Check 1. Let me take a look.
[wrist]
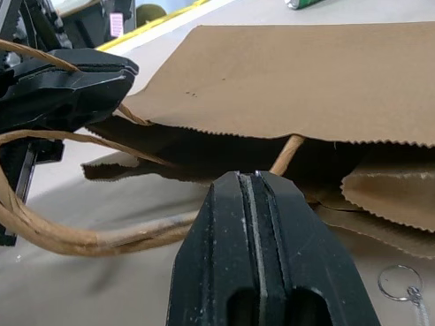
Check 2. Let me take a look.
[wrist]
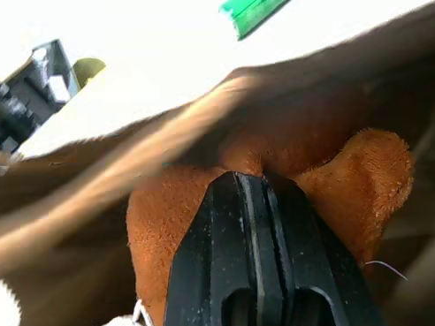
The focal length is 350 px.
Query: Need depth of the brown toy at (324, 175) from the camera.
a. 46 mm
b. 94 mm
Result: b. 94 mm
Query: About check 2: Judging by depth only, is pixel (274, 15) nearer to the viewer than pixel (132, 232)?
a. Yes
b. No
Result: b. No
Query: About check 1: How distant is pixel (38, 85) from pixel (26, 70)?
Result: 17 mm
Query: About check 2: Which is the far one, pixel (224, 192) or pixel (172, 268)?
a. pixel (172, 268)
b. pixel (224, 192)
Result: b. pixel (224, 192)
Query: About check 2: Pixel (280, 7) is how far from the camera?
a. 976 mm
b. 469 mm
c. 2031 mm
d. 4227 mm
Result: b. 469 mm
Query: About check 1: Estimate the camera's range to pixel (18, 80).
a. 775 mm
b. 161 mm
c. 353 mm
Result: b. 161 mm
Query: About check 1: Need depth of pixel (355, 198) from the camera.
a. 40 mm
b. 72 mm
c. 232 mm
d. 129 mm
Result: d. 129 mm
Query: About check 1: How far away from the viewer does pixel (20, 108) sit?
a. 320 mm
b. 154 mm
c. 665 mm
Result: b. 154 mm
